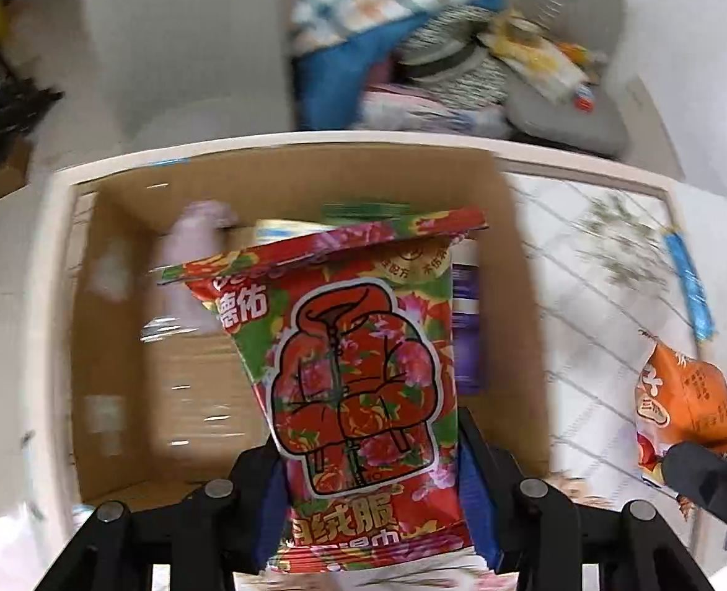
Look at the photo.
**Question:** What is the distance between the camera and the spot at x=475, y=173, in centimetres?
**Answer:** 29.9 cm.

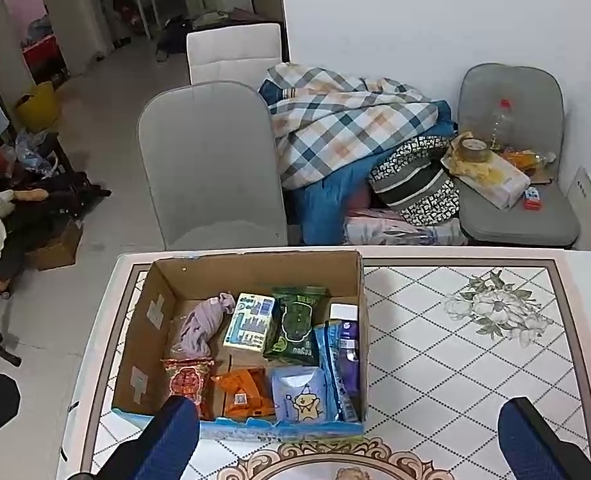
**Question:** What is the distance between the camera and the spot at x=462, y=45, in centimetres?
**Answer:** 108.1 cm.

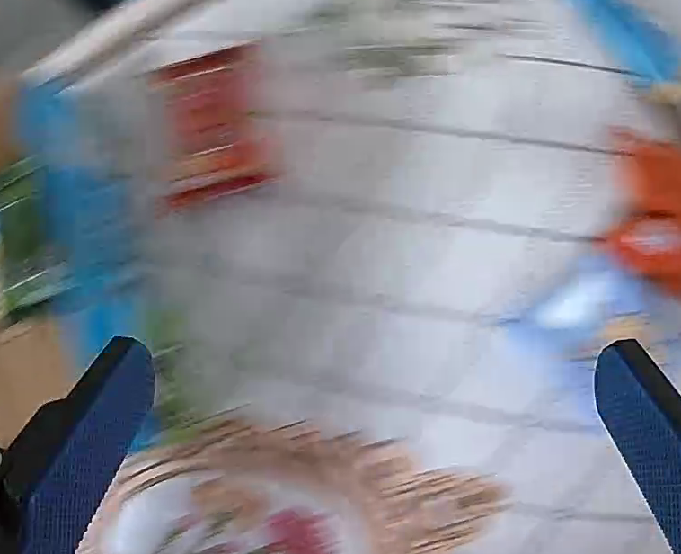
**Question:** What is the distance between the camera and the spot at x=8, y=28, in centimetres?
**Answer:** 74.9 cm.

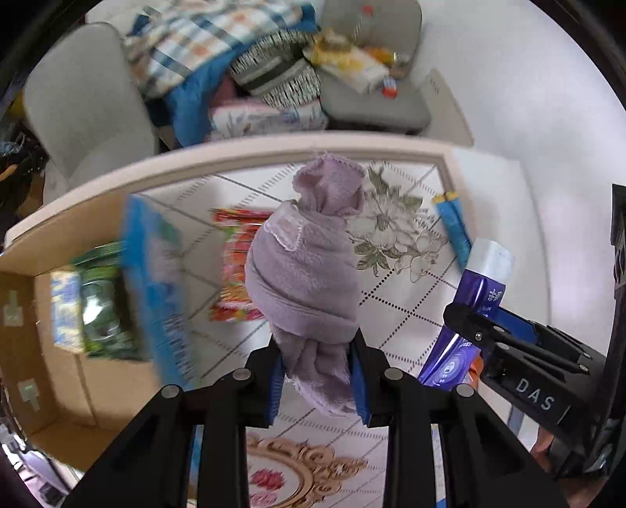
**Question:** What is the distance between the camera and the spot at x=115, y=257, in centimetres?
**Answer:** 17.0 cm.

